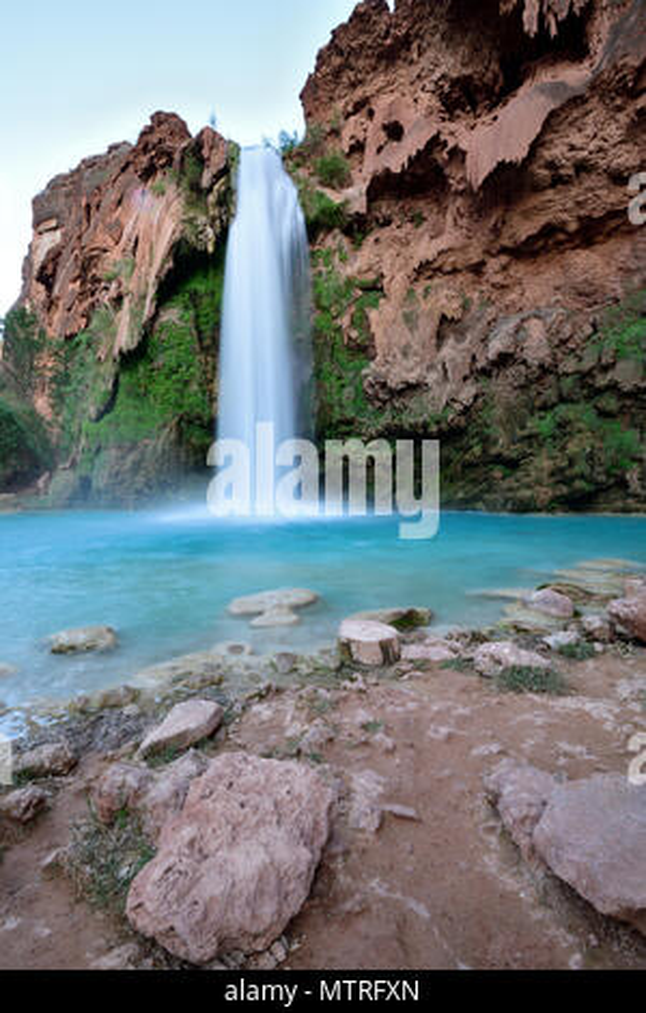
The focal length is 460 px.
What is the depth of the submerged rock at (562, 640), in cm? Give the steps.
Edge pixels: (545, 645), (580, 634)
Real span ≈ 24.6 cm
Span in the image = √((580 − 545)² + (645 − 634)²) = 37 px
Depth = focal length × real span / span in the image = 460 × 24.6 / 37 = 305.8 cm
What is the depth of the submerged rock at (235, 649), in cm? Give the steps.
Edge pixels: (213, 650), (252, 648)
Real span ≈ 28.7 cm
Span in the image = √((252 − 213)² + (650 − 648)²) = 39 px
Depth = focal length × real span / span in the image = 460 × 28.7 / 39 = 338.5 cm
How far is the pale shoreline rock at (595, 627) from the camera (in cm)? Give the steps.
Edge pixels: (582, 629), (611, 629)
Real span ≈ 20.5 cm
Span in the image = 611 − 582 = 29 px
Depth = focal length × real span / span in the image = 460 × 20.5 / 29 = 325.2 cm
